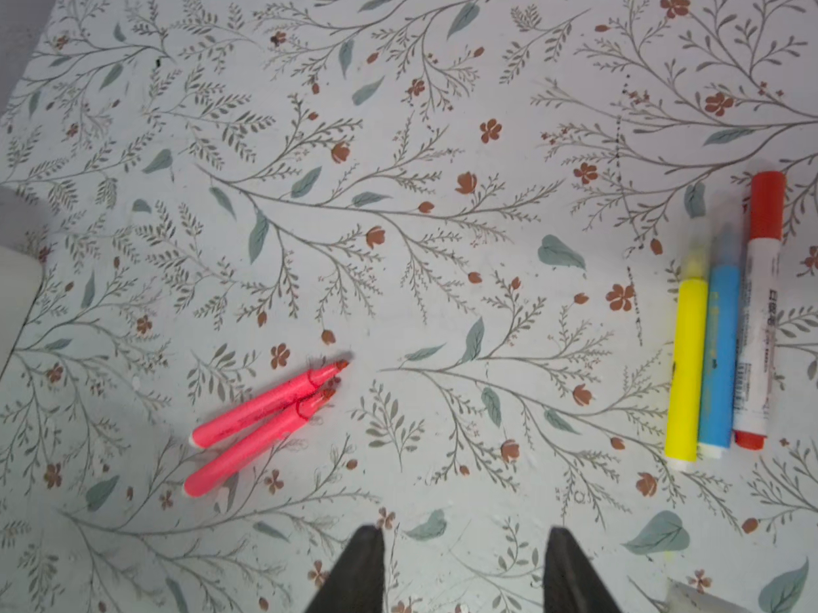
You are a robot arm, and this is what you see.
Q: If I push the yellow pen at [693, 289] from its right side, will it move away from the centre or toward the centre of the photo?
Options: away from the centre | toward the centre
A: toward the centre
Q: To grab the red cap at [767, 183], should the gripper head right or left in the camera's view?
Options: left | right
A: right
